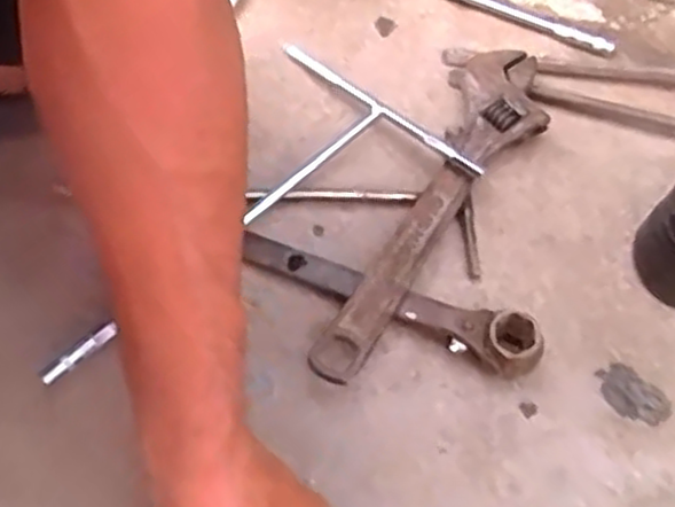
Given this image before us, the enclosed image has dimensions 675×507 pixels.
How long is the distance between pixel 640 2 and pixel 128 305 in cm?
50.4

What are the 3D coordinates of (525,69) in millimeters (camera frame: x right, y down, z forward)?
(139, -136, 608)

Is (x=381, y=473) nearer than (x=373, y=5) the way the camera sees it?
Yes

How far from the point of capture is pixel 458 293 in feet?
1.825

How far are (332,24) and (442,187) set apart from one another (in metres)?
0.192

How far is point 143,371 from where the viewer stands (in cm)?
36.1

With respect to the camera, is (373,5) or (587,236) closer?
(587,236)

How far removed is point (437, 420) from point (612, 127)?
0.267m

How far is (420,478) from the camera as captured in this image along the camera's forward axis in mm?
505

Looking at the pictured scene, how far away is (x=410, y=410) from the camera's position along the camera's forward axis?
1.716 feet

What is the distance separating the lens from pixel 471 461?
51.2 centimetres

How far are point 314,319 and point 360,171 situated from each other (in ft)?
0.377

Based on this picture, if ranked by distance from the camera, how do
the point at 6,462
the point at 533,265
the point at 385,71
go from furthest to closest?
the point at 385,71
the point at 533,265
the point at 6,462

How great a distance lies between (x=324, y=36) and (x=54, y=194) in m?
0.252

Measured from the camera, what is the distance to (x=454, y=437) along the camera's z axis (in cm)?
51.7

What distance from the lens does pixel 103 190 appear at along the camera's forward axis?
1.129 feet

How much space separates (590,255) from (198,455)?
0.329 m

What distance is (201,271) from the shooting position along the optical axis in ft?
1.136

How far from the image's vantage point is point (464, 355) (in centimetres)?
53.4

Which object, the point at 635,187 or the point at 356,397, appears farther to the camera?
the point at 635,187

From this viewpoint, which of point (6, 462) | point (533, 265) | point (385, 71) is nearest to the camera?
point (6, 462)

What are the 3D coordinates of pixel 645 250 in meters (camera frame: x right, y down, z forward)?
(0.206, -0.002, 0.549)

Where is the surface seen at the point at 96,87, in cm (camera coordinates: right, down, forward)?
(-9.4, -6.5, 32.5)
